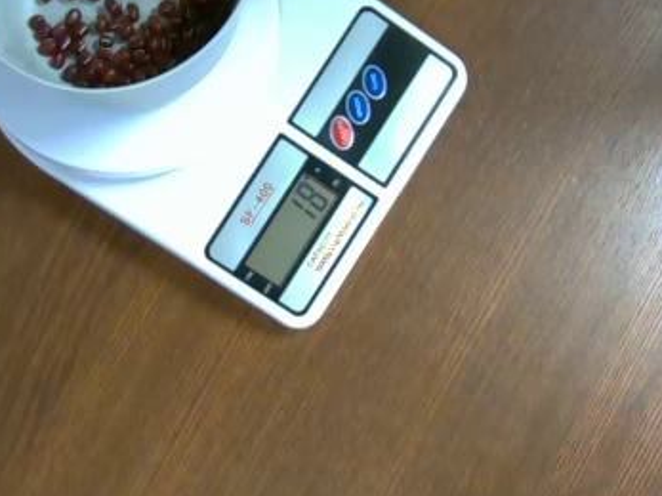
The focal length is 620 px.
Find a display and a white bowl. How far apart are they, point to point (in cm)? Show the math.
Display: pixel (306, 208), depth ≈ 29.1 cm
White bowl: pixel (8, 10), depth ≈ 26.3 cm
Offset across the image ≈ 15.1 cm
Depth offset = 29.1 - 26.3 = 2.8 cm
Distance = √(offset across the image² + depth offset²) = √(15.1² + 2.8²) = 15.4 cm
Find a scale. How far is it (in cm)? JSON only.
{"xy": [254, 172], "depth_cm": 28.8}
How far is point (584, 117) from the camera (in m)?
0.309
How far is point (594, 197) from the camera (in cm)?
30.7
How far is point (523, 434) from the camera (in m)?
0.302
